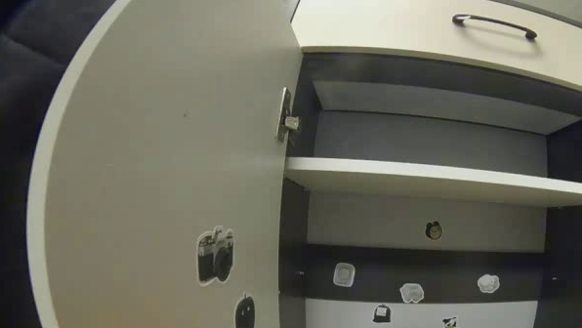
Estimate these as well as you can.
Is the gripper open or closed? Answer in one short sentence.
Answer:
Can't tell, the gripper isn't visible in this shot.
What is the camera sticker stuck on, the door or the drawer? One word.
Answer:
Door
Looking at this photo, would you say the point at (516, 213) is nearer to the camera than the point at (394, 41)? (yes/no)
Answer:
no
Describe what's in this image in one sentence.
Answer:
An open white cabinet with a shelf inside, a dark-handled drawer front above, and several small stickers on the door and the interior.
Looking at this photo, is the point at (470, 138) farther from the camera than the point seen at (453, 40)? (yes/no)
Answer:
yes
